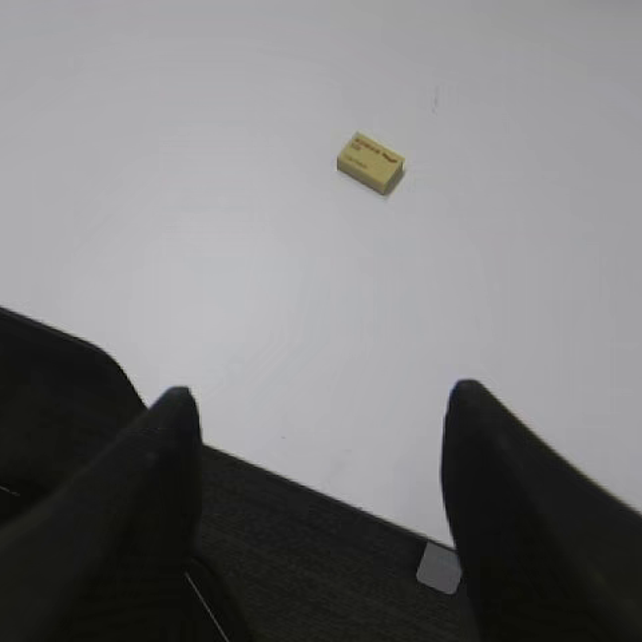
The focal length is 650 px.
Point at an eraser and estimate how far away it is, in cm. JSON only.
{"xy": [367, 161], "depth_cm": 36.0}
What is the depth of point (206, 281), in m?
0.342
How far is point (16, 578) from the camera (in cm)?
6.5
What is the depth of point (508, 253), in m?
0.354
